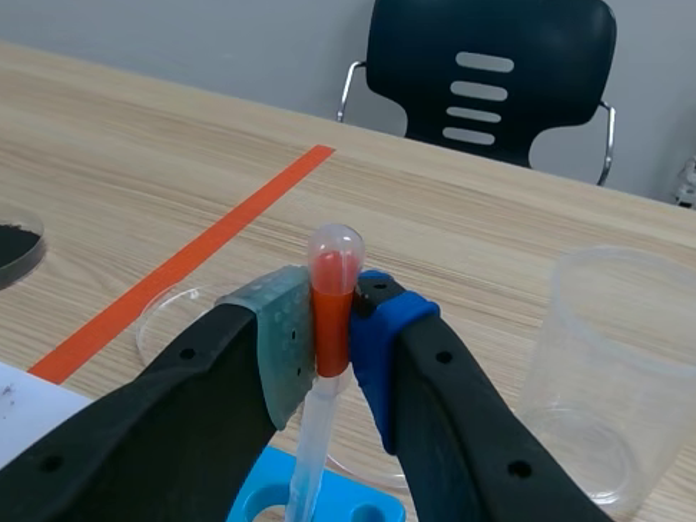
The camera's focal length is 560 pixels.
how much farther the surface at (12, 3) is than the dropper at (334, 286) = 108 cm
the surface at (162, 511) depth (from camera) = 8 cm
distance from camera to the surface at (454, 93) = 112 cm
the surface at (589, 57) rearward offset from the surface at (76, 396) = 73 cm
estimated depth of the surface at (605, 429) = 20 cm
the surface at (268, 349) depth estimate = 10 cm
